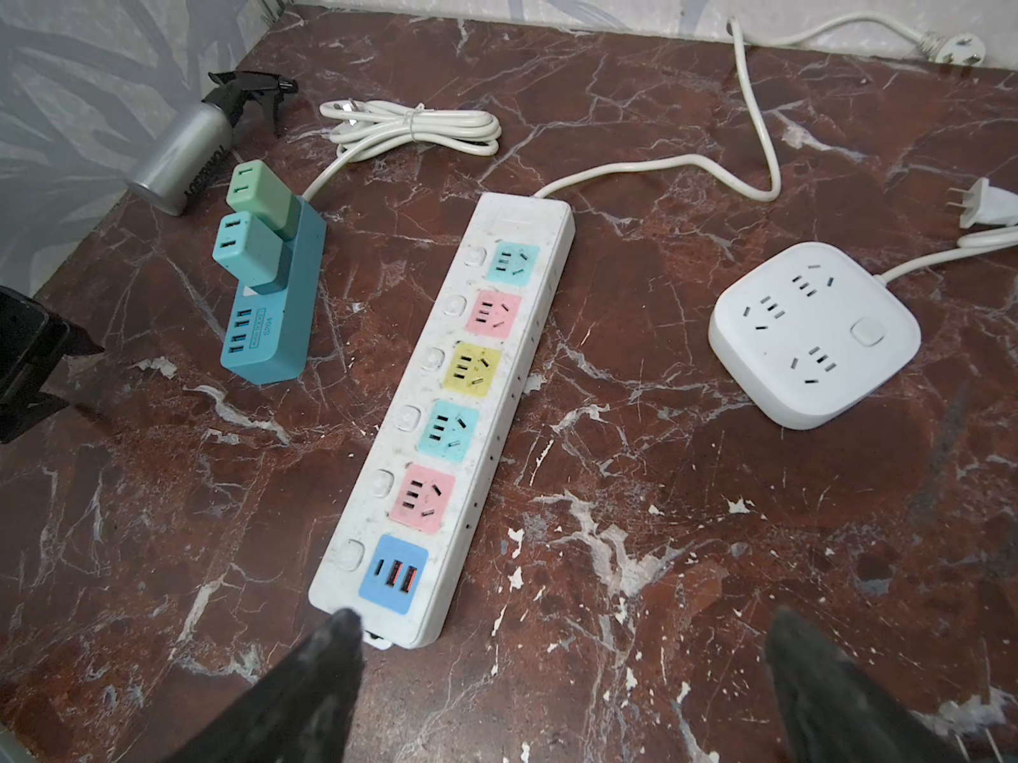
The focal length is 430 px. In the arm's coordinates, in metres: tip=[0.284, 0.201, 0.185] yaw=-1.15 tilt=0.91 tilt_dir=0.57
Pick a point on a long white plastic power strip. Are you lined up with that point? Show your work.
Long white plastic power strip: pixel (399, 544)
Going straight down, the gripper lands at: (609, 609)
Error right in the picture ≈ -0.122 m
Error up in the picture ≈ 0.034 m
Picture right, in the arm's axes = (cos(yaw), sin(yaw)) = (cos(-1.15), sin(-1.15)) = (0.408, -0.913)
Picture up, in the arm's axes = (-sin(yaw), cos(yaw)) = (0.913, 0.408)
Move = error right * picture right + error up * picture up = -0.122 * (0.408, -0.913) + 0.034 * (0.913, 0.408) = (-0.019, 0.125) m
New position = tip + move = (0.284, 0.201) + (-0.019, 0.125) = (0.265, 0.326) m
Distance to move = sqrt((-0.019)^2 + 0.125^2) = 0.126 m
Lined up (within 0.02 m)? 0.126 >= 0.02, so no
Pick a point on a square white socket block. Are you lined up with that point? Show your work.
Square white socket block: pixel (814, 332)
Going straight down, the gripper lands at: (609, 609)
Error right in the picture ≈ 0.136 m
Error up in the picture ≈ 0.144 m
Picture right, in the arm's axes = (cos(yaw), sin(yaw)) = (cos(-1.15), sin(-1.15)) = (0.408, -0.913)
Picture up, in the arm's axes = (-sin(yaw), cos(yaw)) = (0.913, 0.408)
Move = error right * picture right + error up * picture up = 0.136 * (0.408, -0.913) + 0.144 * (0.913, 0.408) = (0.187, -0.065) m
New position = tip + move = (0.284, 0.201) + (0.187, -0.065) = (0.471, 0.136) m
Distance to move = sqrt(0.187^2 + (-0.065)^2) = 0.198 m
Lined up (within 0.02 m)? 0.198 >= 0.02, so no
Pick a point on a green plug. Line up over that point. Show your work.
Green plug: pixel (259, 194)
Going straight down, the gripper lands at: (609, 609)
Error right in the picture ≈ -0.253 m
Error up in the picture ≈ 0.275 m
Picture right, in the arm's axes = (cos(yaw), sin(yaw)) = (cos(-1.15), sin(-1.15)) = (0.408, -0.913)
Picture up, in the arm's axes = (-sin(yaw), cos(yaw)) = (0.913, 0.408)
Move = error right * picture right + error up * picture up = -0.253 * (0.408, -0.913) + 0.275 * (0.913, 0.408) = (0.148, 0.343) m
New position = tip + move = (0.284, 0.201) + (0.148, 0.343) = (0.432, 0.544) m
Distance to move = sqrt(0.148^2 + 0.343^2) = 0.374 m
Lined up to begin with (within 0.02 m)? 0.374 >= 0.02, so no
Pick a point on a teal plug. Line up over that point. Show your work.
Teal plug: pixel (251, 250)
Going straight down, the gripper lands at: (609, 609)
Error right in the picture ≈ -0.248 m
Error up in the picture ≈ 0.227 m
Picture right, in the arm's axes = (cos(yaw), sin(yaw)) = (cos(-1.15), sin(-1.15)) = (0.408, -0.913)
Picture up, in the arm's axes = (-sin(yaw), cos(yaw)) = (0.913, 0.408)
Move = error right * picture right + error up * picture up = -0.248 * (0.408, -0.913) + 0.227 * (0.913, 0.408) = (0.106, 0.319) m
New position = tip + move = (0.284, 0.201) + (0.106, 0.319) = (0.390, 0.520) m
Distance to move = sqrt(0.106^2 + 0.319^2) = 0.336 m
Lined up to begin with (within 0.02 m)? 0.336 >= 0.02, so no
